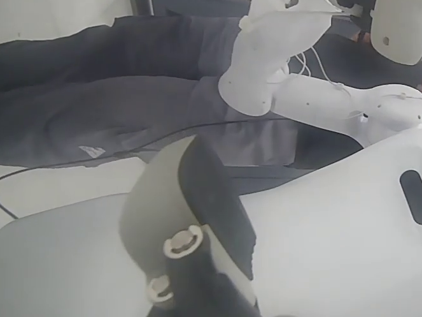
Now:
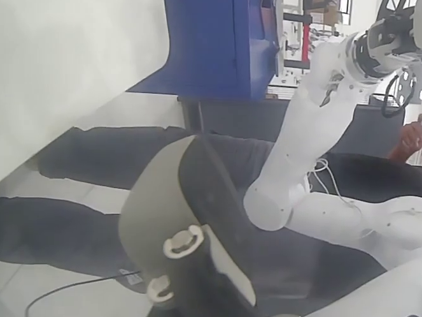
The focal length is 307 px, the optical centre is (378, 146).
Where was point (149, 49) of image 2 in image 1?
out of view
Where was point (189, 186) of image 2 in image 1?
on the gripper
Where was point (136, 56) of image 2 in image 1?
out of view
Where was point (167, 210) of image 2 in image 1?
on the gripper
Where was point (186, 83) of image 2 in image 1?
out of view
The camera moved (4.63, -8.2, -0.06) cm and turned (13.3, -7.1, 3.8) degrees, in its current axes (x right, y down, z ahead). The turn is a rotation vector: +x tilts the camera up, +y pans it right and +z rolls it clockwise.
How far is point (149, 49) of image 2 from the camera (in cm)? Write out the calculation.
Same point in image 1: out of view, so can't triangulate
Depth by eye ≈ 51.8 cm
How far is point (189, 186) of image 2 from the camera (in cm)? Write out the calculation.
Same point in image 1: it moves with the camera, so can't triangulate
Depth by eye ≈ 8.4 cm
